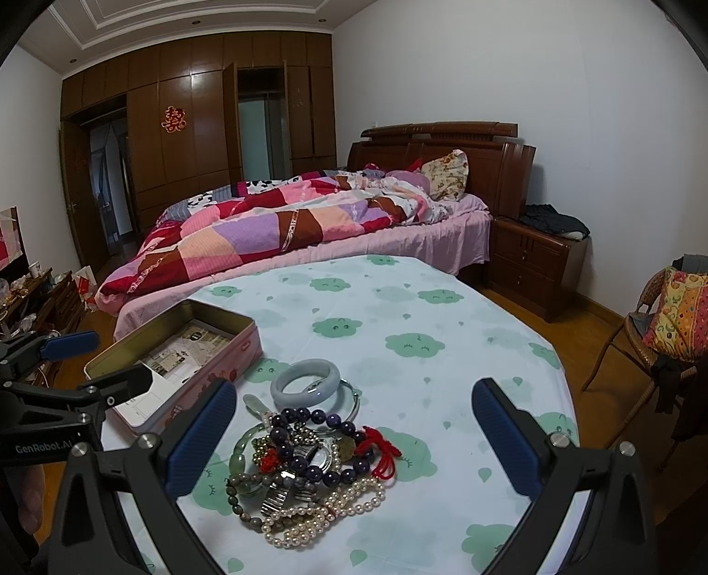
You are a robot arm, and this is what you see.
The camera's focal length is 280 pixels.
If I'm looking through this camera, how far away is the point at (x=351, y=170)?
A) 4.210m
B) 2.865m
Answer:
B)
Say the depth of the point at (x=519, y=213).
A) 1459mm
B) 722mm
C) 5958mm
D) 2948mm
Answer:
A)
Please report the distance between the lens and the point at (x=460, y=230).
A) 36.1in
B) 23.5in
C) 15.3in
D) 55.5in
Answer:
D)
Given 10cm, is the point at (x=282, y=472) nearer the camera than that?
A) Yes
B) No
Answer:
B)
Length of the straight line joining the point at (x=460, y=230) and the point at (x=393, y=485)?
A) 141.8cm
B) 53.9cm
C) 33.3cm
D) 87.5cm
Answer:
A)
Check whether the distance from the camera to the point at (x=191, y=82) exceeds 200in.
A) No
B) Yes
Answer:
A)
